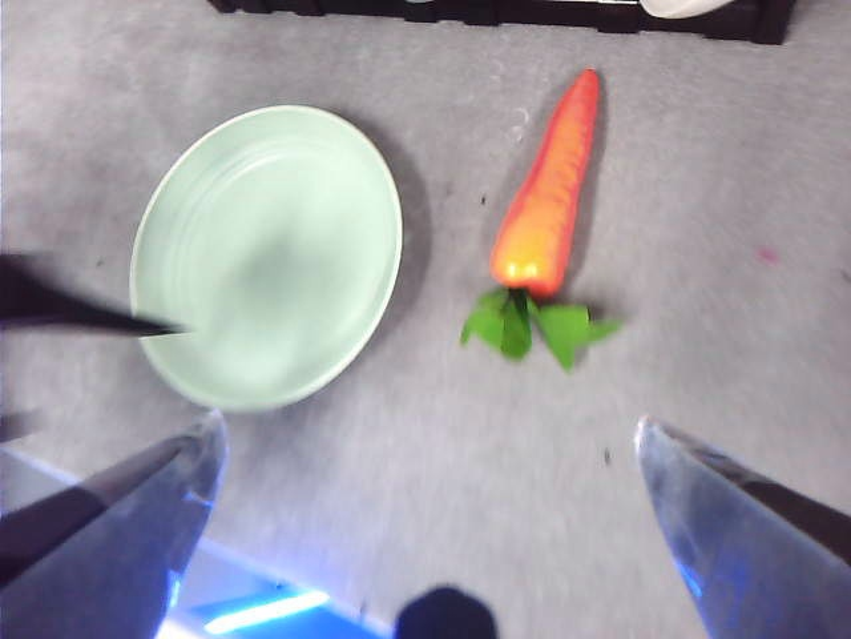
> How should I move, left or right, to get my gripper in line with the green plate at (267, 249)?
In the photo, the green plate at (267, 249) is found to the left of the gripper.
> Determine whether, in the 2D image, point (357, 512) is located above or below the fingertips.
In the 2D image, point (357, 512) is below the fingertips.
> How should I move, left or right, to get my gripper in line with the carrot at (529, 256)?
In the photo, the carrot at (529, 256) is found to the right of the gripper.
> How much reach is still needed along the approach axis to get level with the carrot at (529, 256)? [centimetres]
The along-axis distance from the fingertips to the carrot at (529, 256) works out to 19.4 cm.
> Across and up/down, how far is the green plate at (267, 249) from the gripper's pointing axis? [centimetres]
The in-plane displacement from the gripper axis to the green plate at (267, 249) amounts to 11.5 cm to the left and 3.3 cm down.
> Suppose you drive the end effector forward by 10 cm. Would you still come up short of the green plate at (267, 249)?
yep
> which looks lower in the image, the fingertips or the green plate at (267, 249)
In the image, the fingertips appear lower than the green plate at (267, 249).
